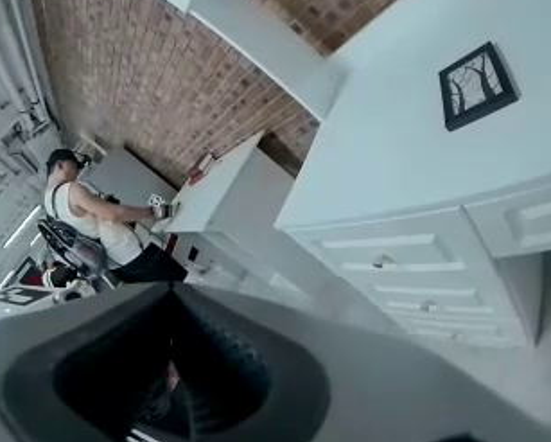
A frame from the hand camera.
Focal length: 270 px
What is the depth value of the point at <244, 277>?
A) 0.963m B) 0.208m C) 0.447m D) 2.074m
D
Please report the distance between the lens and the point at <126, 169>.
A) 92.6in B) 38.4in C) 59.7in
A
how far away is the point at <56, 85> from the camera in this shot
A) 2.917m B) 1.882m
B
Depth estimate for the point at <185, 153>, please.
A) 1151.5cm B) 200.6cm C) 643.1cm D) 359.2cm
B
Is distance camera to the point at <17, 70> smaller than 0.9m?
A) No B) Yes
A
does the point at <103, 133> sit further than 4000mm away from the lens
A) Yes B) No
B
